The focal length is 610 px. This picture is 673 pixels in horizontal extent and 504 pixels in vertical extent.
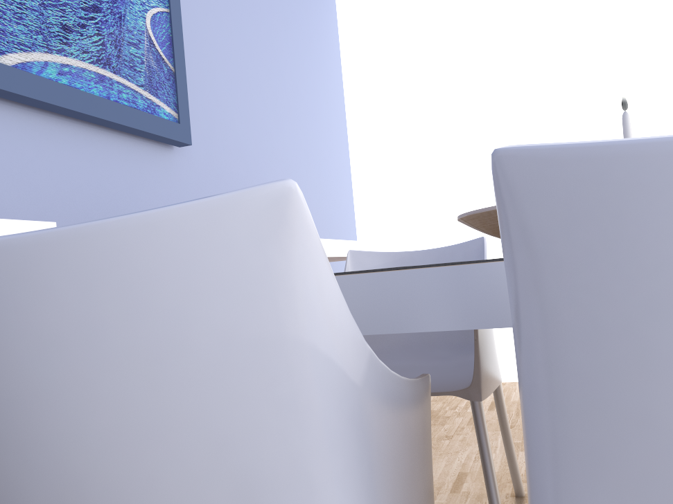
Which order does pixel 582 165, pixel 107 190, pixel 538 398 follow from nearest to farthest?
pixel 582 165 < pixel 538 398 < pixel 107 190

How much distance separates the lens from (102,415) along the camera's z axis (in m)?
0.45

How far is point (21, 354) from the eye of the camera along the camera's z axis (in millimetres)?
460

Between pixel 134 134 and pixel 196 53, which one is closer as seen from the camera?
pixel 134 134

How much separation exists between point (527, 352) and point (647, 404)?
0.08 metres

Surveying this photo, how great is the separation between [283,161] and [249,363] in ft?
8.36

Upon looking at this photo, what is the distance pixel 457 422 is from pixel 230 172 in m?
1.49

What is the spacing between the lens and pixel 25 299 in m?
0.45

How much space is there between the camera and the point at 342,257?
2373 millimetres

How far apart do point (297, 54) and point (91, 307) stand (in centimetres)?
300

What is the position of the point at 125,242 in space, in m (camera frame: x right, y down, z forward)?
(-0.15, -0.01, 0.43)

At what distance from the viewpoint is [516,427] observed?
2.61 meters

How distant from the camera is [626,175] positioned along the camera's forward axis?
1.10ft

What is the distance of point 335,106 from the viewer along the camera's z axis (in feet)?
12.2

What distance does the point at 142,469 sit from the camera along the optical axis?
1.50 ft

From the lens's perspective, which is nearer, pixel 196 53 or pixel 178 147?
pixel 178 147

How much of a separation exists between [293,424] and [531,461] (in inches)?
6.8

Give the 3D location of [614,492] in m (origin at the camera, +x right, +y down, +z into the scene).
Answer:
(0.17, 0.15, 0.38)

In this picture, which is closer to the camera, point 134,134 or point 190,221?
point 190,221

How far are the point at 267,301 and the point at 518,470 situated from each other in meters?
1.63

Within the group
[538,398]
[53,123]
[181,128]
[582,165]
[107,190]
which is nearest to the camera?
[582,165]

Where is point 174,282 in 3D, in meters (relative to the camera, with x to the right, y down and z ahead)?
(-0.11, 0.02, 0.43)

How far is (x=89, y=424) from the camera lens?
18.0 inches
